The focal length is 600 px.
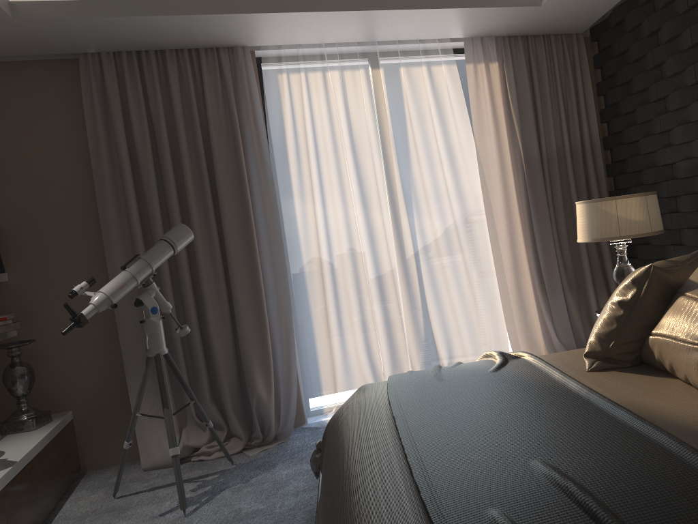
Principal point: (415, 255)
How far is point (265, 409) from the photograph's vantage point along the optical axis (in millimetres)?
3663

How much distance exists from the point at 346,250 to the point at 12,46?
2.22m

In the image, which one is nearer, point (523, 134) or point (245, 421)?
point (245, 421)

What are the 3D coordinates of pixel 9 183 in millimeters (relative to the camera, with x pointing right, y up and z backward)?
(-2398, 426, -3545)

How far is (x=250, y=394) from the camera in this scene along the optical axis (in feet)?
11.9

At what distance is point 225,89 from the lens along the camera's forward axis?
12.4ft

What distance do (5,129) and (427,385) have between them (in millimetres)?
3035

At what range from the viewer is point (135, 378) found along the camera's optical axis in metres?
3.61

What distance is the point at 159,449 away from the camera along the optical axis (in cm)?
354

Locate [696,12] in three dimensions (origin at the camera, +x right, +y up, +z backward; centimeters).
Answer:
(152, 131, -323)

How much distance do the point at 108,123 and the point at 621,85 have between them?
3331 millimetres

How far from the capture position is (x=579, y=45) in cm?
454

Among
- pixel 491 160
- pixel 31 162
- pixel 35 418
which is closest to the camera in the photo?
pixel 35 418

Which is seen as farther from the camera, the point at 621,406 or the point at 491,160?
the point at 491,160

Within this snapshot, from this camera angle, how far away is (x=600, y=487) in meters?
1.23

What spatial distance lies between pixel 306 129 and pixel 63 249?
5.45 feet

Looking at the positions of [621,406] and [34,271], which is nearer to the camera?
[621,406]

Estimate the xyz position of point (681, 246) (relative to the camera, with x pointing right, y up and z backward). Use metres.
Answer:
(1.61, 0.06, -3.61)

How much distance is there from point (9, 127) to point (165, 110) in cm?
88

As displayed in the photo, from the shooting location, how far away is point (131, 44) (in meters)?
3.54

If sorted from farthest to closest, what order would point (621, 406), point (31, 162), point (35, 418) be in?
point (31, 162) → point (35, 418) → point (621, 406)

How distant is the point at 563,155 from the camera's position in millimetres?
4510

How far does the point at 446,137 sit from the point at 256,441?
238 centimetres
